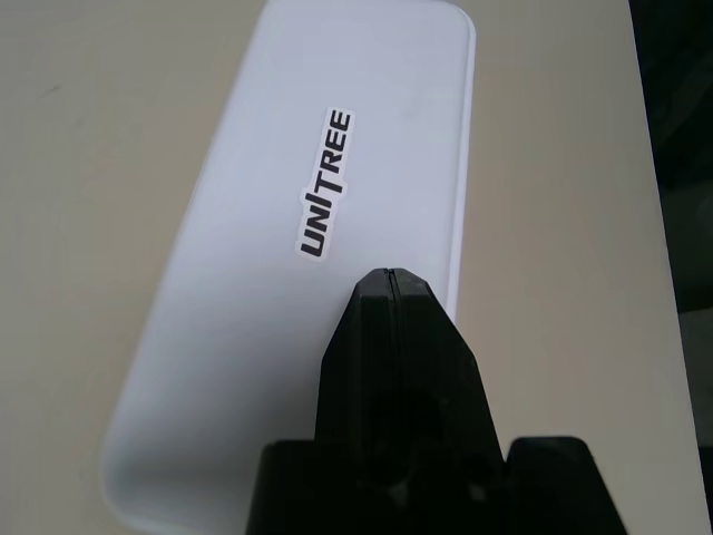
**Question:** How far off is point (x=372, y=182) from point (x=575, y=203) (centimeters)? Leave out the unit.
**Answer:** 7.4

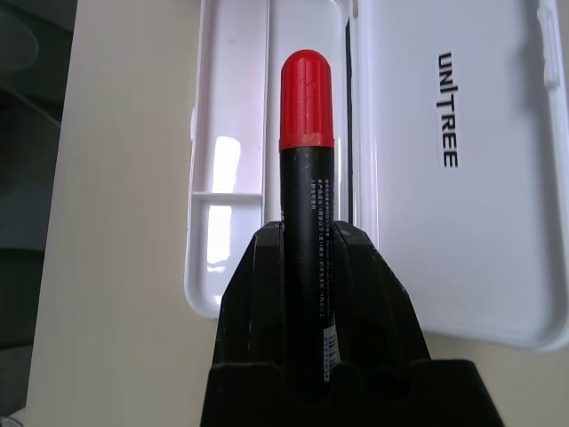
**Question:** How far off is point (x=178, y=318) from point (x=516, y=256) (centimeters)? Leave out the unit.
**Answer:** 15.2

